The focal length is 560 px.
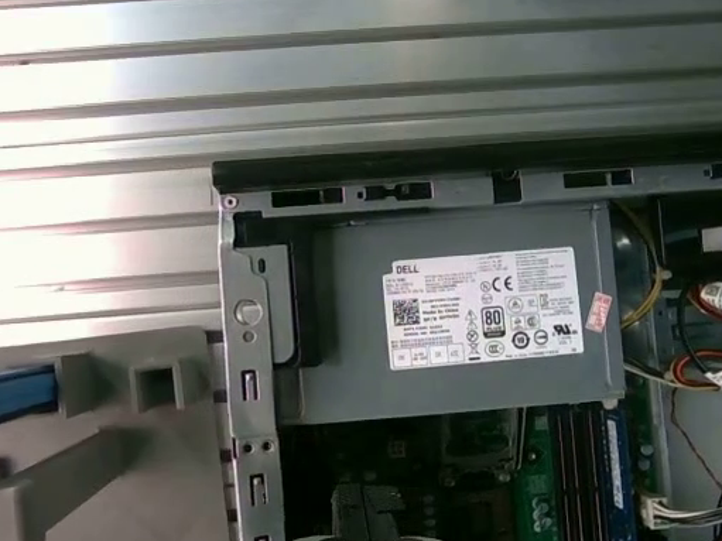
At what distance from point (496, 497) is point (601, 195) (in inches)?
8.62

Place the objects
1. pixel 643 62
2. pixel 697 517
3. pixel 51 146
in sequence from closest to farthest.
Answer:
pixel 697 517 → pixel 51 146 → pixel 643 62

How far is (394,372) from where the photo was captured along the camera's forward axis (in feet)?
0.717

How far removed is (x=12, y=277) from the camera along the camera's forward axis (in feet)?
1.189

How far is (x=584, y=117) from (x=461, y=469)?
0.254 metres

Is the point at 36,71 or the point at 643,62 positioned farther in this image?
the point at 643,62

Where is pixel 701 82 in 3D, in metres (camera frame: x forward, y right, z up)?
(0.412, 0.239, 0.132)

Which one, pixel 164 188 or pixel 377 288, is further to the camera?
pixel 164 188

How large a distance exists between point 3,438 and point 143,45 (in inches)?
11.00

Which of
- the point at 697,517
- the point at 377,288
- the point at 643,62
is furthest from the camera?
the point at 643,62

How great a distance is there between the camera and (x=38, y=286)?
0.363 m

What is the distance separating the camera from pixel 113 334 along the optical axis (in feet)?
1.178

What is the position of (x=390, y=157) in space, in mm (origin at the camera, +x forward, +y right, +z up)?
(214, 11, 42)

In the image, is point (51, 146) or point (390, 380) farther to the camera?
point (51, 146)

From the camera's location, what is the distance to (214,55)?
386mm

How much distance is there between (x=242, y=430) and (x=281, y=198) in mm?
87

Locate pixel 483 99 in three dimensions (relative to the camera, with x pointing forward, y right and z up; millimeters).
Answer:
(399, 85, 118)

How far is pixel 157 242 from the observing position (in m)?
0.372

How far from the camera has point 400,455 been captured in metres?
0.347

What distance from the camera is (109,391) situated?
0.354 meters

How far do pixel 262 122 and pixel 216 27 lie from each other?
2.92 inches

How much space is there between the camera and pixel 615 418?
0.346 meters

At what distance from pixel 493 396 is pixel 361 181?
98mm
